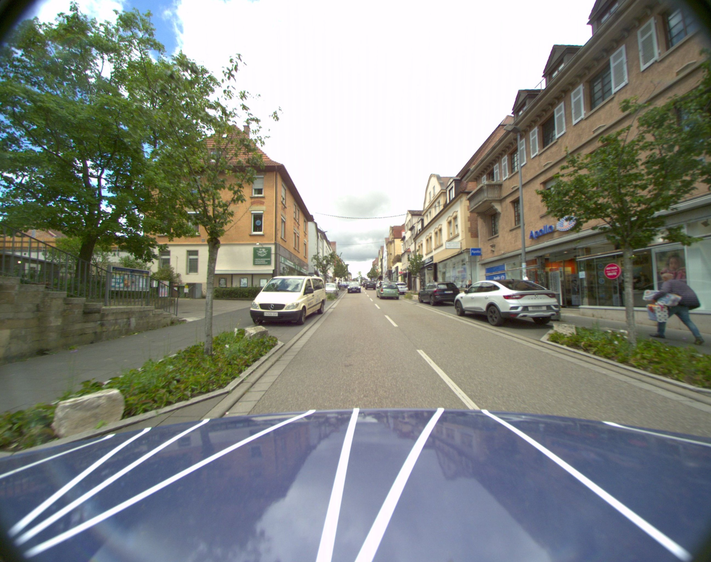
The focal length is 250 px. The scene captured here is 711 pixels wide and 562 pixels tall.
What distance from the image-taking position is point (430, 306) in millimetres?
16673

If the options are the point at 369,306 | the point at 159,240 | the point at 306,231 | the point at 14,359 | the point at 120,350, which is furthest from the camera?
the point at 306,231

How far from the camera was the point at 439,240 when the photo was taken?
27.4 meters

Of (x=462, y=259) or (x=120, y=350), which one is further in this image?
(x=462, y=259)

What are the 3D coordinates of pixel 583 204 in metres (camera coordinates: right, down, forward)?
(5.31, -1.86, 5.86)

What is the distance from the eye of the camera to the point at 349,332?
8399 millimetres

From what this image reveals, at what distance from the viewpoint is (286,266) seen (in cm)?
2748

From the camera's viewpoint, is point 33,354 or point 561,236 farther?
point 561,236

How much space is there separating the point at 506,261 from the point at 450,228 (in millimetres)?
10380

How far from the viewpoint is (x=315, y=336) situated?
788 centimetres

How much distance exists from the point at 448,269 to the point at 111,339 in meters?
25.9

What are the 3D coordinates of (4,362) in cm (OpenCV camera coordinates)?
(-644, 143, 456)

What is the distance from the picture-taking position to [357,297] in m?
25.4

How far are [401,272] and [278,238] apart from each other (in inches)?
1195

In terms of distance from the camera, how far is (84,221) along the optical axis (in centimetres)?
1032

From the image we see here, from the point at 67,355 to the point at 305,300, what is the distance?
6.15 meters

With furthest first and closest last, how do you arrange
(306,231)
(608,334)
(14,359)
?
(306,231), (608,334), (14,359)

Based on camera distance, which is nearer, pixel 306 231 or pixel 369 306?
pixel 369 306

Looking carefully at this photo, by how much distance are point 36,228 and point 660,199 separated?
18100 mm

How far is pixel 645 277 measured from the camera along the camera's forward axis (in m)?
12.6

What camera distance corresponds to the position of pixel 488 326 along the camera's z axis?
918 cm

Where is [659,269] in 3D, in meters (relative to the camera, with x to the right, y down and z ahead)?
(9.64, -0.45, 7.95)

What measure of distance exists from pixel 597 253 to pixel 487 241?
7.15 metres
